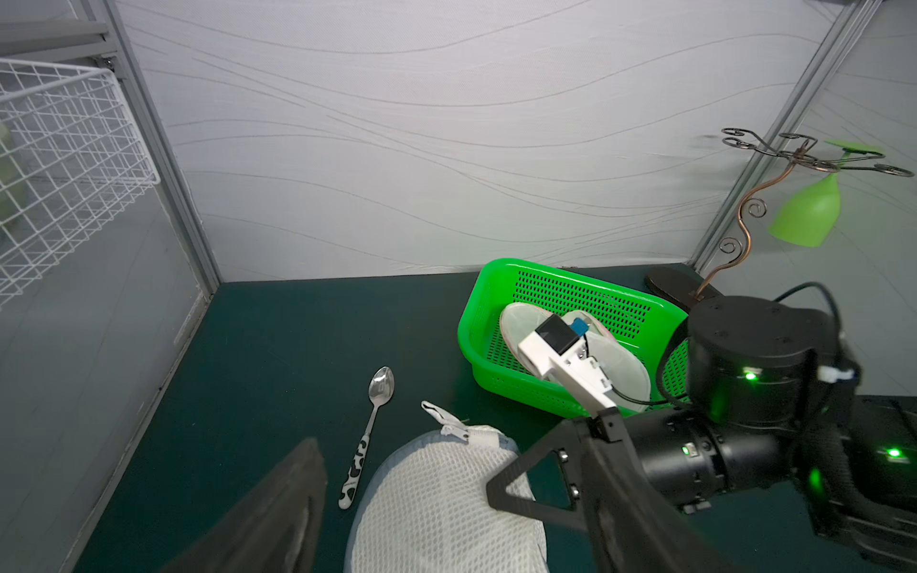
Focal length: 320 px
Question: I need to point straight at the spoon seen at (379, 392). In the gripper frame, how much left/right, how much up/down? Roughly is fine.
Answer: left by 11 cm / down by 27 cm

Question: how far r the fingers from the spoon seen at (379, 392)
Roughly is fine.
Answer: 41 cm

